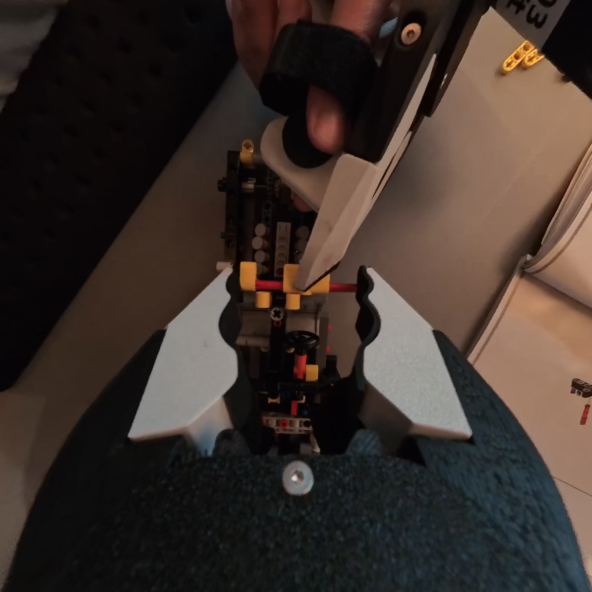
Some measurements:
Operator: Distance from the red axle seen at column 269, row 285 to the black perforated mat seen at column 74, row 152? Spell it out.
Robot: One hundred sixty-six millimetres
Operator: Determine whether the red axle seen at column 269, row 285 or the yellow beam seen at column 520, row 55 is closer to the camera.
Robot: The red axle
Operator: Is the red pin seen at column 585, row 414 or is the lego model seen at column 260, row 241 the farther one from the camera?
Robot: The red pin
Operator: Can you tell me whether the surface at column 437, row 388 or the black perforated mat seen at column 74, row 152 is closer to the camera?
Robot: The surface at column 437, row 388
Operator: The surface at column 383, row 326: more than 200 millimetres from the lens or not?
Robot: No
